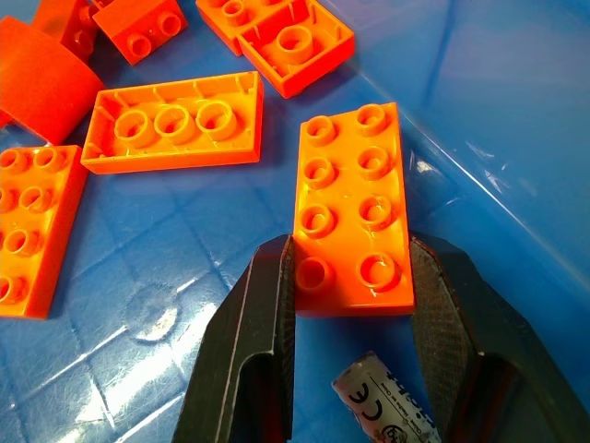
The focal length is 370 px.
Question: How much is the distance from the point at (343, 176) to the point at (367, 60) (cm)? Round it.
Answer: around 5 centimetres

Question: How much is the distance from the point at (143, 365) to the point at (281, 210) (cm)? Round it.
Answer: around 6 centimetres

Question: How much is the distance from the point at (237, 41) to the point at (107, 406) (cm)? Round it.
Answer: around 13 centimetres

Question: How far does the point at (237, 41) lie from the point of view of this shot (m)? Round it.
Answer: around 0.14 metres

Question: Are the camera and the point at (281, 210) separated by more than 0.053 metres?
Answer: yep

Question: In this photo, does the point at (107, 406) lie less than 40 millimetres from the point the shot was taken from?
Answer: nope

